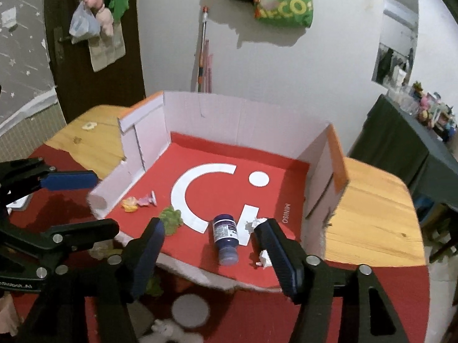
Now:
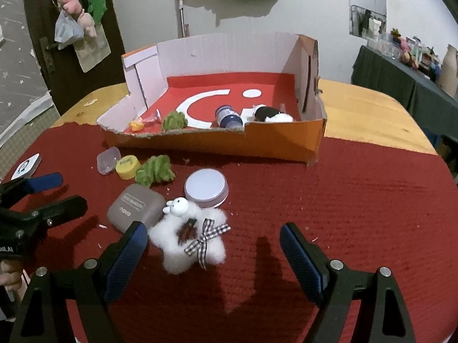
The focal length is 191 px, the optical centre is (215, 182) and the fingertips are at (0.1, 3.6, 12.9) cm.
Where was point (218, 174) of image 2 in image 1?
[204, 305]
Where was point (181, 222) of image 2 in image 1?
[166, 340]
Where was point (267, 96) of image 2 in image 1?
[274, 186]
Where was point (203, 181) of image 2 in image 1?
[190, 309]
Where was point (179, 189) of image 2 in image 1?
[167, 310]
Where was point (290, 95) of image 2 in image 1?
[299, 187]
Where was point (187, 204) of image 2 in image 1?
[172, 327]
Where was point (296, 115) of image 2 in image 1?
[298, 222]
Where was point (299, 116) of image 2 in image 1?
[301, 227]
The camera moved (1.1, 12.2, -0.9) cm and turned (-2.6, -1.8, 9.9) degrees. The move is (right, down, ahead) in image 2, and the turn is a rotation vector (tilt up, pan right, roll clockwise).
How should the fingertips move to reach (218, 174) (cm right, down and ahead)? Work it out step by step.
Same point in image 1: (204, 305)
Lens distortion: too large to triangulate
Estimated depth: about 17.7 cm
Right of the camera = (x - centre x) * depth / focal length = (218 - 215) * 17.7 / 191 = 0.3 cm
Down from the camera = (y - centre y) * depth / focal length = (174 - 182) * 17.7 / 191 = -0.7 cm
From the fingertips = (right, down, depth) - fingertips = (0.3, -0.7, 17.7) - (0.1, 3.6, 12.9) = (0.2, -4.3, 4.8) cm
Would the fingertips close on that exact spot? no
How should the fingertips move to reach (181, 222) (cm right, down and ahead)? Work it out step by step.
Same point in image 1: (166, 340)
Lens distortion: too large to triangulate
Estimated depth: about 14.9 cm
Right of the camera = (x - centre x) * depth / focal length = (181 - 215) * 14.9 / 191 = -2.7 cm
Down from the camera = (y - centre y) * depth / focal length = (222 - 182) * 14.9 / 191 = 3.1 cm
From the fingertips = (right, down, depth) - fingertips = (-2.7, 3.1, 14.9) - (0.1, 3.6, 12.9) = (-2.8, -0.5, 2.0) cm
Would the fingertips close on that exact spot? no
